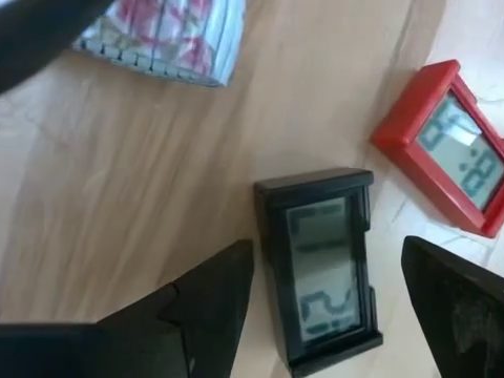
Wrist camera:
Query: Is the list [the black digital clock near (319, 268), the red digital clock near (454, 147)] already sorted by image x from largest to smallest, with x growing rightward?
Result: no
Query: Along the image's horizontal, which way should someone push the red digital clock near (454, 147) to move it toward the black digital clock near (319, 268), right or left?
Result: left
